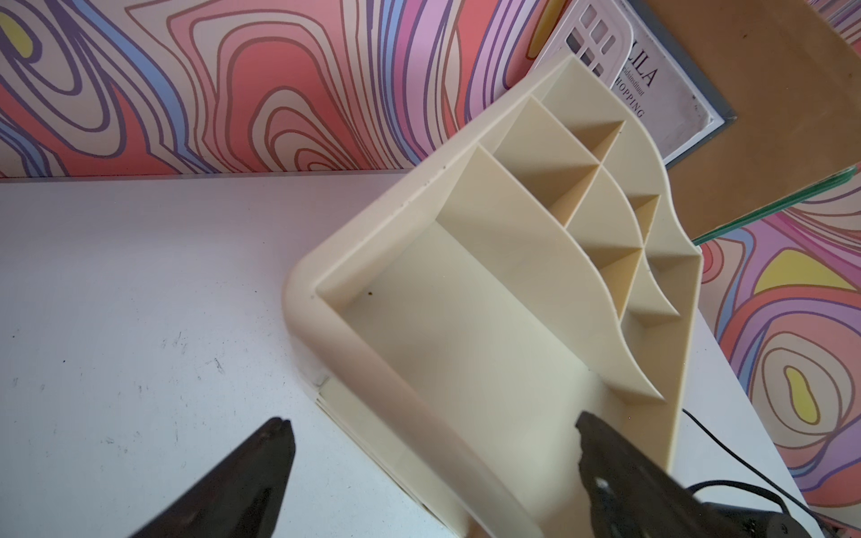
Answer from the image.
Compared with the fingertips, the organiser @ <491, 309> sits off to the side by 3 cm right.
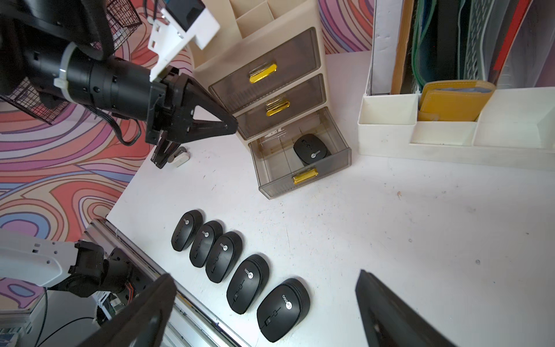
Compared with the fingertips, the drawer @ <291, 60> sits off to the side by 4 cm right.
